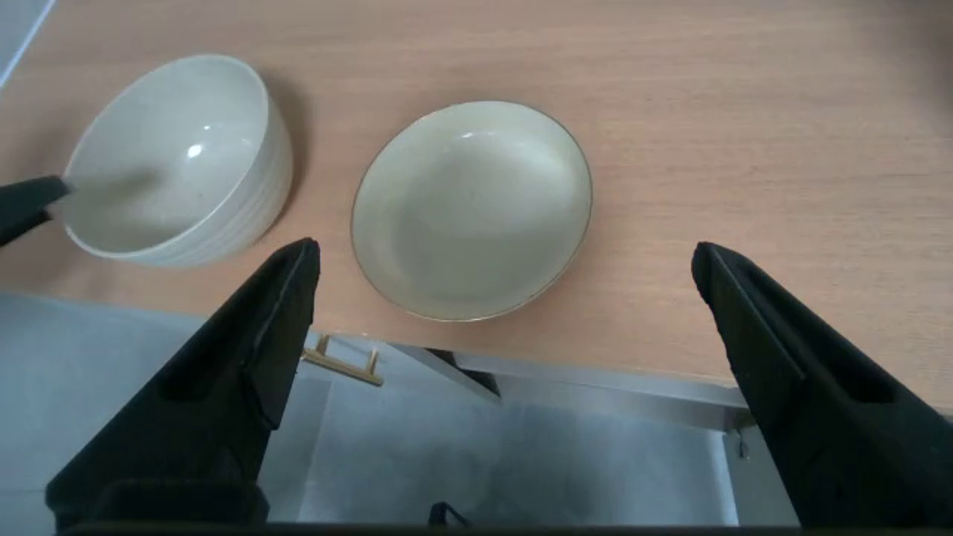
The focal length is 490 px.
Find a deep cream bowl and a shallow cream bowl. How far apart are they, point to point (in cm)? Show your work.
Deep cream bowl: pixel (170, 157), depth ≈ 36.3 cm
Shallow cream bowl: pixel (469, 209), depth ≈ 31.6 cm
Offset across the image ≈ 23.0 cm
Depth offset = 36.3 - 31.6 = 4.7 cm
Straight-line distance = √(offset across the image² + depth offset²) = √(23.0² + 4.7²) = 23.5 cm
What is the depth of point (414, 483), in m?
1.009
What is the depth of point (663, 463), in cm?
87.3
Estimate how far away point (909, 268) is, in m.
0.237
